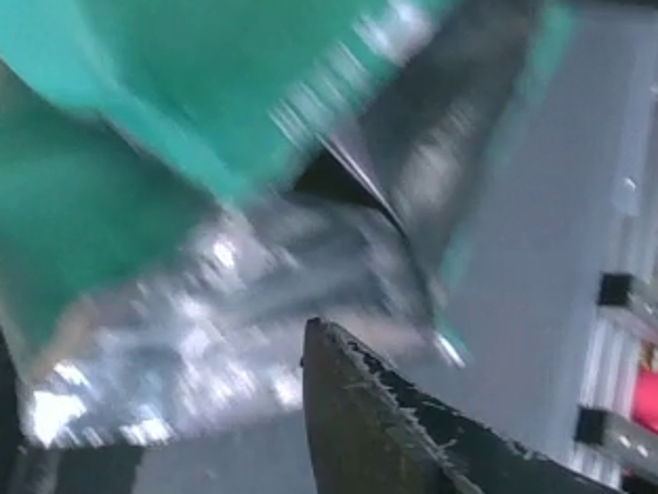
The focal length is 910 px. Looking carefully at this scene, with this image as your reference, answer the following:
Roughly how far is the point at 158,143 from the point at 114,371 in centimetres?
6.9

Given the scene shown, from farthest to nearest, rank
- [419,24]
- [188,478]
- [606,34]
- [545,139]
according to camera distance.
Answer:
[606,34], [545,139], [188,478], [419,24]

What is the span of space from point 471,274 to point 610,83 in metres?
0.26

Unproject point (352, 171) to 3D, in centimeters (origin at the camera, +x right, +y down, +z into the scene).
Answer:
(0.4, -1.4, 17.3)

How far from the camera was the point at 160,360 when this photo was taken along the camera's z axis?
18.4 centimetres

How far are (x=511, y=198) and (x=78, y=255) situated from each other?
58.9 cm

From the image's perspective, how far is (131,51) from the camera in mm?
127

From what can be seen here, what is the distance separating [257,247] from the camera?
0.577ft

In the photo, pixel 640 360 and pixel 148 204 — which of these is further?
pixel 640 360

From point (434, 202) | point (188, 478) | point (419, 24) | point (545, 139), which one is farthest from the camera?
point (545, 139)

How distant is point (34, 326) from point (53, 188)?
0.098ft

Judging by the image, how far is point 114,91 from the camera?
0.13m

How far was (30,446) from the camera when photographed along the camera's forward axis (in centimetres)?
41.1

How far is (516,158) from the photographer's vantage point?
0.71 meters

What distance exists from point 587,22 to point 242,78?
0.72 meters

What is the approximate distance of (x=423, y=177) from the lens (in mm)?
177

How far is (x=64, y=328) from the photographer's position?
0.505ft

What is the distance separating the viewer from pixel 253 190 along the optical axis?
0.13 meters

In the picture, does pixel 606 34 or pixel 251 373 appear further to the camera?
pixel 606 34

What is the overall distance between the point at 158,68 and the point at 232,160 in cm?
1.7

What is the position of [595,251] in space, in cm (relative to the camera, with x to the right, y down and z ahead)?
(21.2, 0.2, 79.3)

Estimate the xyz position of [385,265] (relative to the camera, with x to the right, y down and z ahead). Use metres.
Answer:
(0.010, 0.004, 0.184)

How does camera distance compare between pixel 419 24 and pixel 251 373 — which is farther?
pixel 251 373
